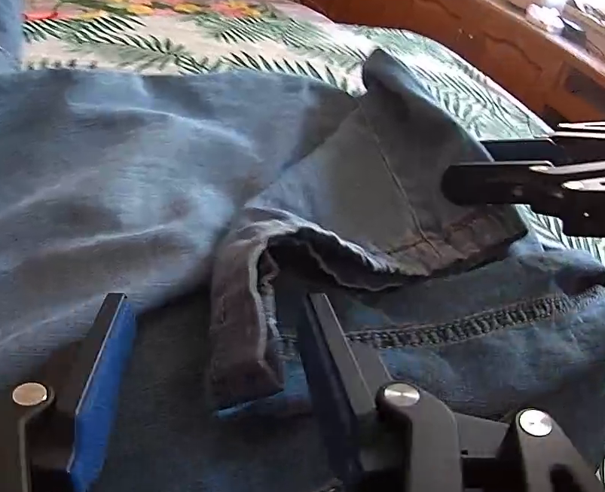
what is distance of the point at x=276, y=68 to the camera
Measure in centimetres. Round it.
Seen from the camera, the point at x=276, y=68 lies at a depth of 35 centimetres.
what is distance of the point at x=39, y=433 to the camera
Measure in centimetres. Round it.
Seen from the camera, the point at x=39, y=433 lies at a depth of 7 centimetres.
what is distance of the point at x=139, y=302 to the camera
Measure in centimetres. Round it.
Seen from the camera, the point at x=139, y=302 lies at a depth of 13 centimetres.
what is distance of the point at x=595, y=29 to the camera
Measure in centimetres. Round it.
Seen from the camera, the point at x=595, y=29 lies at a depth of 125 centimetres.
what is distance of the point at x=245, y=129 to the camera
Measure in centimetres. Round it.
Seen from the camera, the point at x=245, y=129 lies at a depth of 20 centimetres.
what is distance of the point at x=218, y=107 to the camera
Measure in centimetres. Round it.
Seen from the camera, the point at x=218, y=107 lies at a depth of 20 centimetres.
